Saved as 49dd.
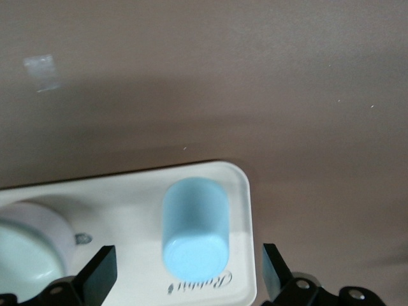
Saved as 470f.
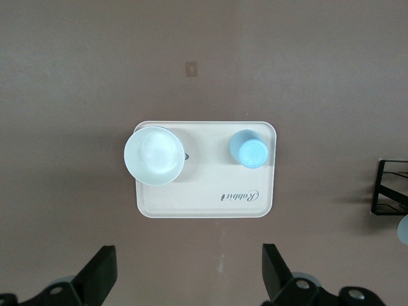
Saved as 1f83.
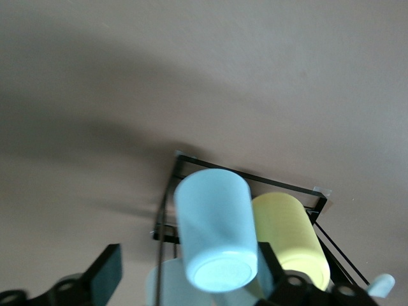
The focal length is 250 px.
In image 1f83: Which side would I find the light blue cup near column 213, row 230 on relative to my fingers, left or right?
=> Easy: right.
